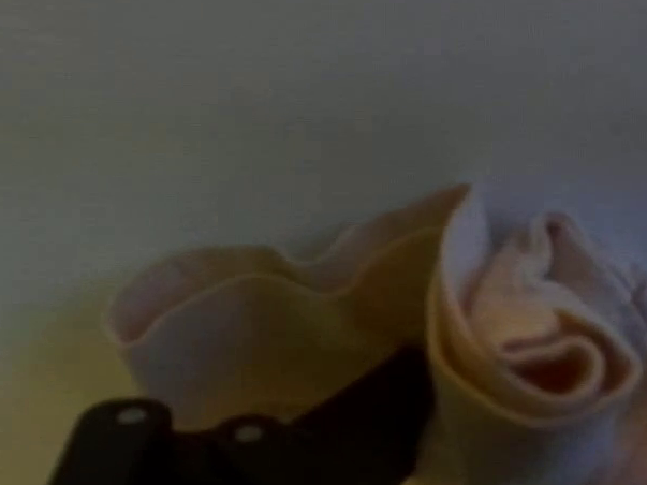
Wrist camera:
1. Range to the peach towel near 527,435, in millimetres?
Somewhere near 119 millimetres.
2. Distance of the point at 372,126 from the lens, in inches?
About 4.9 inches.
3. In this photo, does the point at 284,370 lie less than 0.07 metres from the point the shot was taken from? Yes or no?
No.
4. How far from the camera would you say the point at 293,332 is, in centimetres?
Somewhere near 14.1 centimetres.
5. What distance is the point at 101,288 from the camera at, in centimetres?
14.3 centimetres from the camera.
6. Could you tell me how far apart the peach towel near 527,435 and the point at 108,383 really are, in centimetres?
My estimate is 8.1 centimetres.
